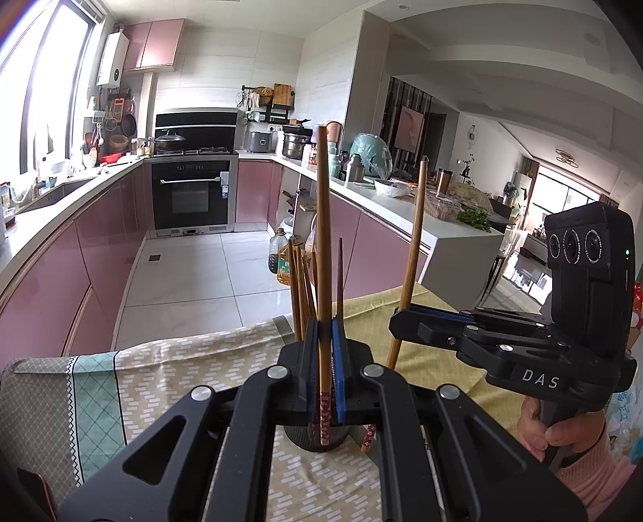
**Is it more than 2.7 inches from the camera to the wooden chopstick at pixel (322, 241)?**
yes

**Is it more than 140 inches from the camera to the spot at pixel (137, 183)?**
no

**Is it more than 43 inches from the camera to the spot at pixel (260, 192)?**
yes

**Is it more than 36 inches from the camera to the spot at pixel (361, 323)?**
no

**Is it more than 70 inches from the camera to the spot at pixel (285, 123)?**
yes

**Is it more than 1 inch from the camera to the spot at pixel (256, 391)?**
yes

